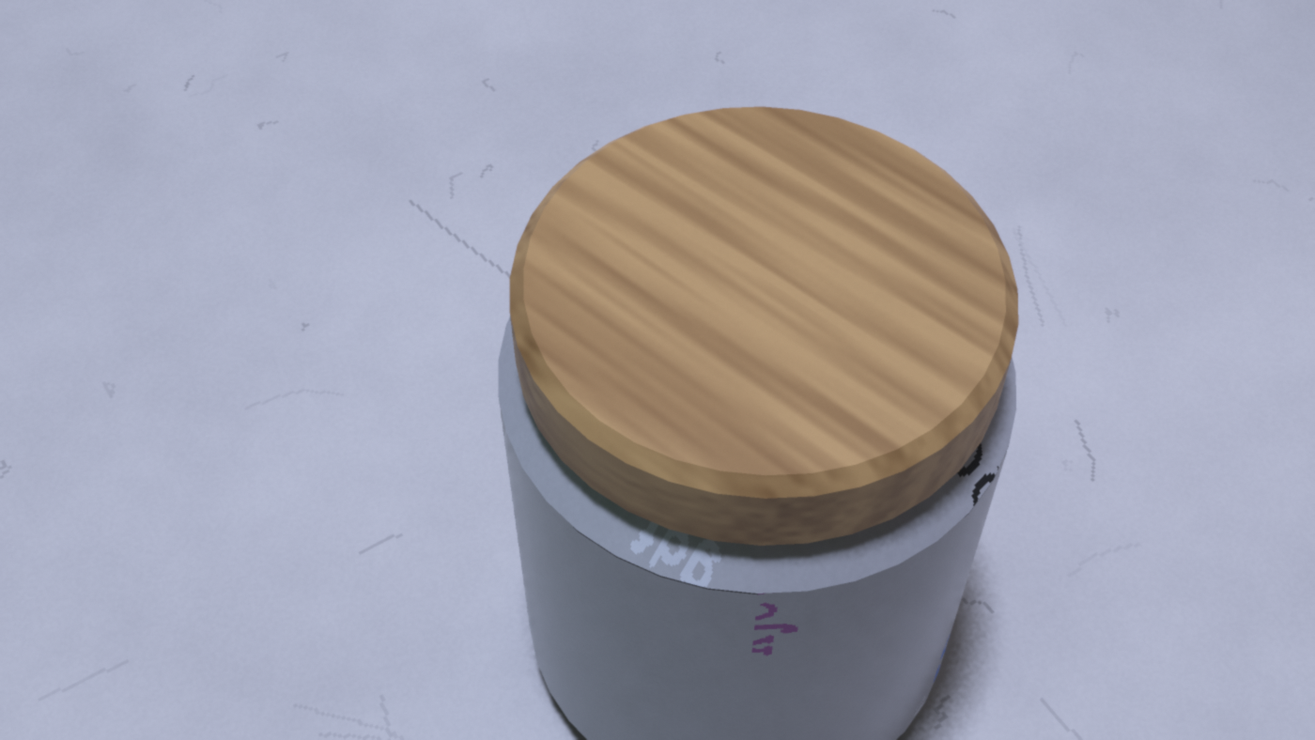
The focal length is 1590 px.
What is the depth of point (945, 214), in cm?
21.7
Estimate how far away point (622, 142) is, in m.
0.225
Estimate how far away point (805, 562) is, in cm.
20.4
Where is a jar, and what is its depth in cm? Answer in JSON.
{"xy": [753, 425], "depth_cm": 19.5}
